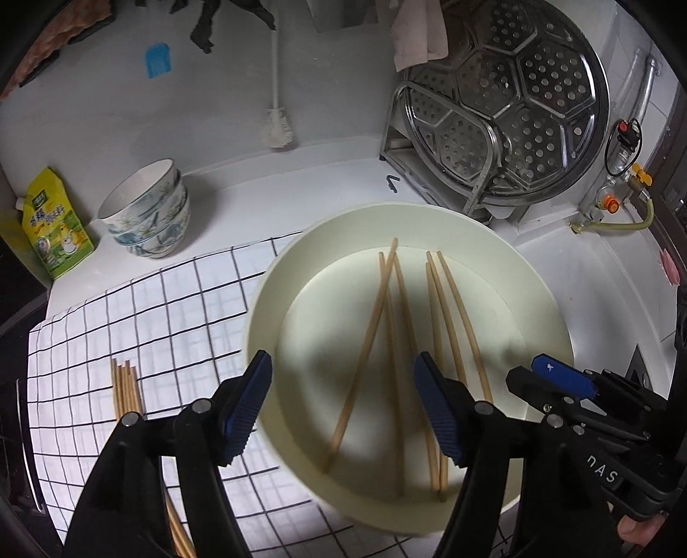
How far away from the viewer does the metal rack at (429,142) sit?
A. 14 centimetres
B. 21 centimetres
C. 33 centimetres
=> C
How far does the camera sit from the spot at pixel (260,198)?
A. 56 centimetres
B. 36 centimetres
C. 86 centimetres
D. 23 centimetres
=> B
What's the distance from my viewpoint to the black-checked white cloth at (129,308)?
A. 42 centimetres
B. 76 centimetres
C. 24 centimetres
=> C
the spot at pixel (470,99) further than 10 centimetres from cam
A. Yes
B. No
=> A
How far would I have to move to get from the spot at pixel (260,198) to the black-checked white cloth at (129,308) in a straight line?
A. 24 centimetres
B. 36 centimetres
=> A
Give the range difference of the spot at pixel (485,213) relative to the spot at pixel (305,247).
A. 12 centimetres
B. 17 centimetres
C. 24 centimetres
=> A
